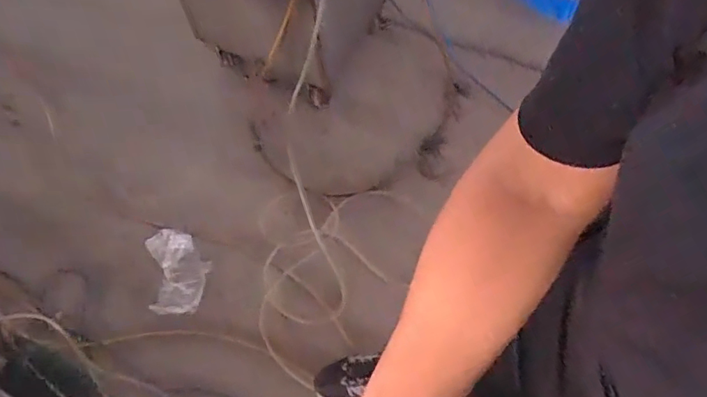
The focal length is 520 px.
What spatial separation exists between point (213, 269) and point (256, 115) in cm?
53.6

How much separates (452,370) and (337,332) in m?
1.05

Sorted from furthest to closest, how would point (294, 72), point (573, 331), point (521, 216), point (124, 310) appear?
point (294, 72) > point (124, 310) > point (573, 331) > point (521, 216)

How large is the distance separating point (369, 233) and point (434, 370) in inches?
43.71

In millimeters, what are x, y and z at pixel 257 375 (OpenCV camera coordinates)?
(-245, 453, 1317)

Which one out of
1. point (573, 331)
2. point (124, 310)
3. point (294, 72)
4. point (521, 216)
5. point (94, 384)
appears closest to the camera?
point (521, 216)

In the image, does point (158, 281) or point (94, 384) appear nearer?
point (94, 384)

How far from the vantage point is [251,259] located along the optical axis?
154.0 centimetres

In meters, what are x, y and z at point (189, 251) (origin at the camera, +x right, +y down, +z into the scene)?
(-0.482, 0.157, 1.517)

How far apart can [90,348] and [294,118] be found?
95.5cm

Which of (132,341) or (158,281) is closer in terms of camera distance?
(132,341)

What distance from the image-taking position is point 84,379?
133.5cm

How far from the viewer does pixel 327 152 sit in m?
2.04

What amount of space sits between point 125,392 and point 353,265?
2.232ft

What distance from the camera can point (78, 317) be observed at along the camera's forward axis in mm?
1459

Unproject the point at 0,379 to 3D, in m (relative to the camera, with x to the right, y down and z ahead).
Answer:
(-0.858, 0.440, 1.255)

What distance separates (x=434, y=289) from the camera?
0.38 m

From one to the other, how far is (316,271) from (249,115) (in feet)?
2.02

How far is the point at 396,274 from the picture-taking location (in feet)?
4.84

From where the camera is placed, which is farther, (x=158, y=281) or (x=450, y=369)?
(x=158, y=281)

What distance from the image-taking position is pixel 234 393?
4.297ft

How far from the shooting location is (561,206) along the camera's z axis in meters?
0.36

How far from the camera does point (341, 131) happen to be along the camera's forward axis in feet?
6.73
